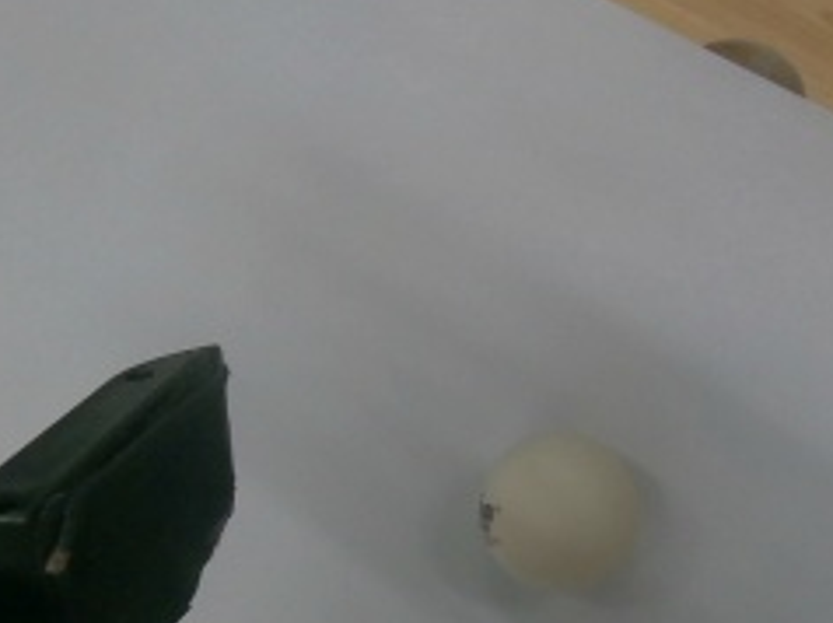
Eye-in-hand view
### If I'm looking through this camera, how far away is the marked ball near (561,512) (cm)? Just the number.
17.9

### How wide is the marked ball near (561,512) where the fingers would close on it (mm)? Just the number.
41

